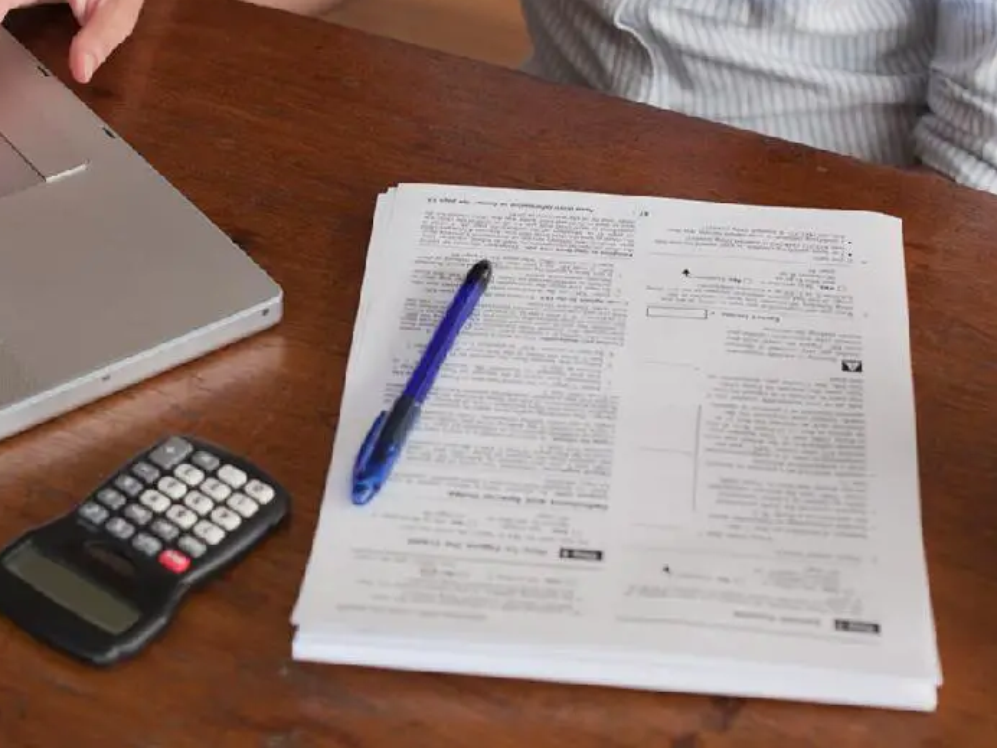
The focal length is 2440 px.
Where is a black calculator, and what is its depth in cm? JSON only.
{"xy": [136, 548], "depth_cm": 86.4}
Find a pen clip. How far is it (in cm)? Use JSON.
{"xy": [369, 446], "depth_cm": 90.3}
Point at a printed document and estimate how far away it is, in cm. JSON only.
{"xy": [636, 453], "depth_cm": 90.6}
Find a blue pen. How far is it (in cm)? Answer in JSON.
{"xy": [414, 394], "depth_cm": 92.4}
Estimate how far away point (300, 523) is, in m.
0.885
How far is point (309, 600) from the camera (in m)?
0.853
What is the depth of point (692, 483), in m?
0.893
